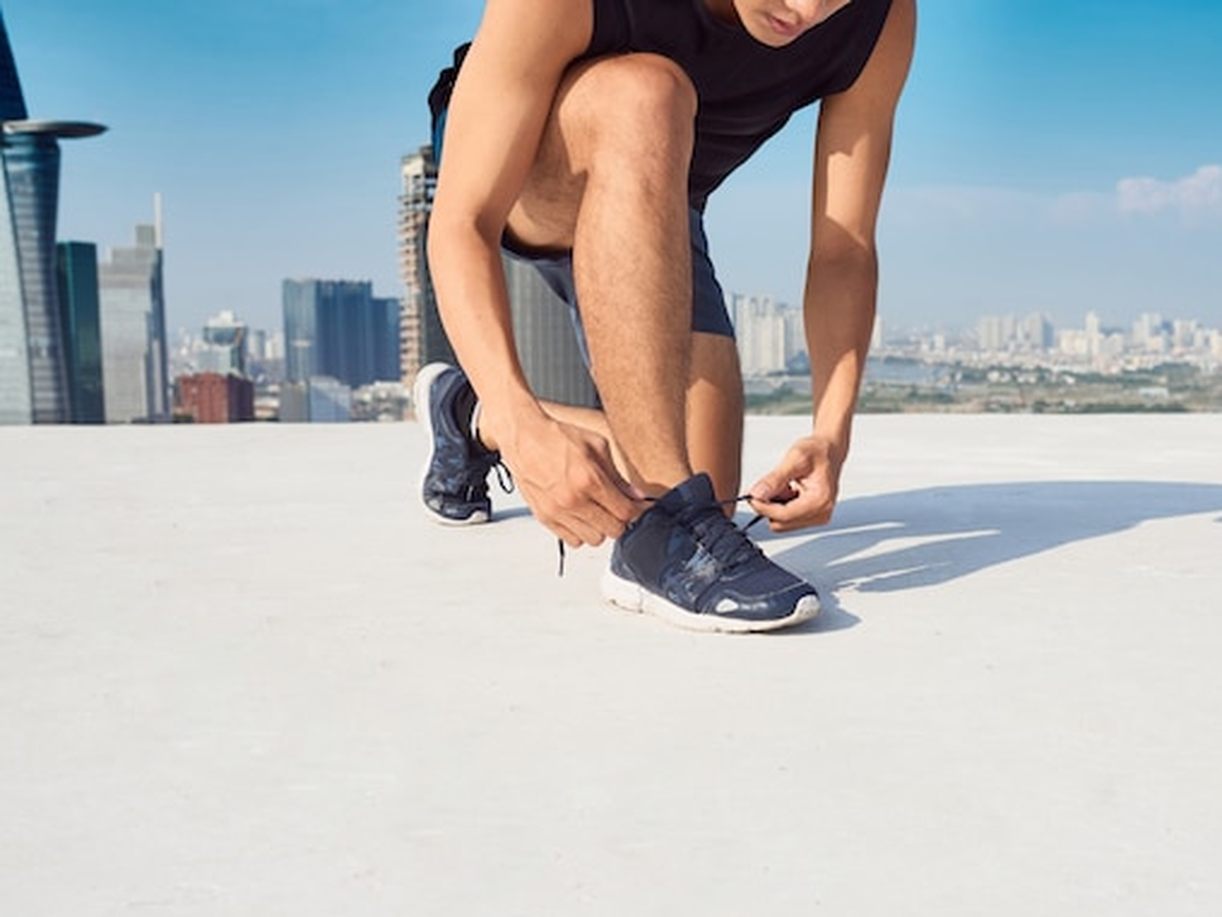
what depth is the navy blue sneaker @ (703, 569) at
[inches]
~80.5 inches
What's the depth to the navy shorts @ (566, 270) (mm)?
~2537 millimetres
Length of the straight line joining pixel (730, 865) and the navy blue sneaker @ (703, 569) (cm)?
~57.0 centimetres
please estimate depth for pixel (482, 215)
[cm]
~209.5 centimetres
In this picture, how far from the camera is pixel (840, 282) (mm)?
~2436 millimetres
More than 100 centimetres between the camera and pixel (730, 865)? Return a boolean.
true
